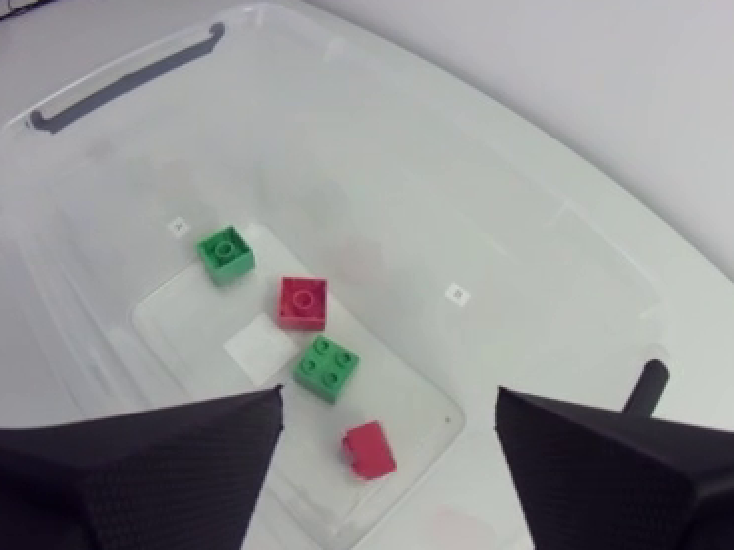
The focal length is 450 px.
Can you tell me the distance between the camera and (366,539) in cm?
25.1

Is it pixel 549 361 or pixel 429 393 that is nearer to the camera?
pixel 429 393

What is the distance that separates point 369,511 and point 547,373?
0.561 ft

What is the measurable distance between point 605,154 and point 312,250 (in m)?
0.361

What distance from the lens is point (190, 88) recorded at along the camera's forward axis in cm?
44.9

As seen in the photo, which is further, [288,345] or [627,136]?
[627,136]

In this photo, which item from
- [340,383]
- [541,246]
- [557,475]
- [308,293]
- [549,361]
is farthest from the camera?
[541,246]

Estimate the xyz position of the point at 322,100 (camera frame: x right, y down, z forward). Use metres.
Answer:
(-0.050, -0.186, 0.460)

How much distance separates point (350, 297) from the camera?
0.339 m

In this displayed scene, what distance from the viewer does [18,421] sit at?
0.812 ft

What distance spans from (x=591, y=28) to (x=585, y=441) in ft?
1.535

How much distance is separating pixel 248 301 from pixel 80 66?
16.90 inches

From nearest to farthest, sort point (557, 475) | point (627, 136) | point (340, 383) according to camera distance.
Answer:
point (557, 475) → point (340, 383) → point (627, 136)

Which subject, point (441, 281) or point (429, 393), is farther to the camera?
point (441, 281)

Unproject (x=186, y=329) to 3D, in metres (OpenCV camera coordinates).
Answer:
(-0.130, 0.039, 0.308)

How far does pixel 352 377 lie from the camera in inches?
12.07

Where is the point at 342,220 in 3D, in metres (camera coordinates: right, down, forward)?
(-0.021, -0.046, 0.378)

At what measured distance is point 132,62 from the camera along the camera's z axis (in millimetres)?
199

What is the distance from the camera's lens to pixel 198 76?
461 millimetres

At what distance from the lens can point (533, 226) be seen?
0.407 metres

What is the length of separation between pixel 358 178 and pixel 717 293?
0.418m

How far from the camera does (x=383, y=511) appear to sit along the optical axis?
10.30 inches

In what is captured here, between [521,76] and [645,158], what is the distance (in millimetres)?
174
